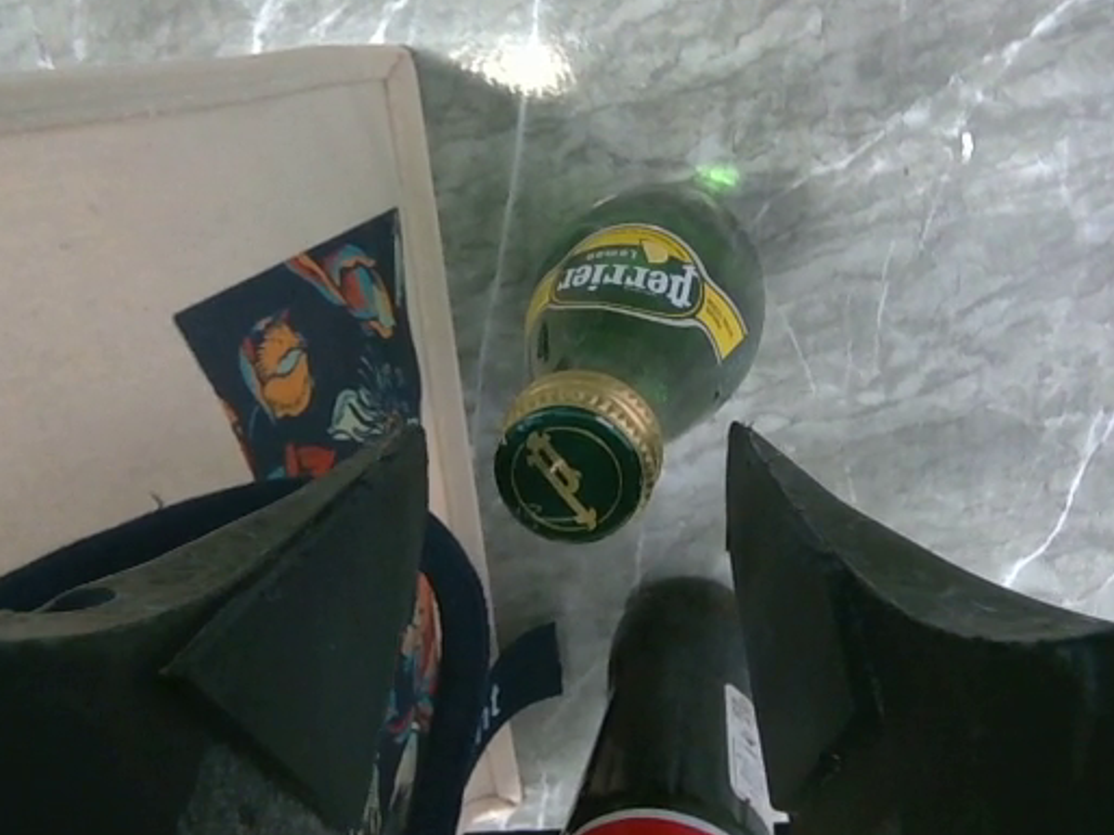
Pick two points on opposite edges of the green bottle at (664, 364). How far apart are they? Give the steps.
Actual size ≈ 5.5 cm
Edge pixels: (524, 333), (740, 381)
Size in pixels = √((740 − 524)² + (381 − 333)²) = 221 px
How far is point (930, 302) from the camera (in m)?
0.305
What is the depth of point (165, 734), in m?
0.062
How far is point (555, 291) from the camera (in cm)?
19.9
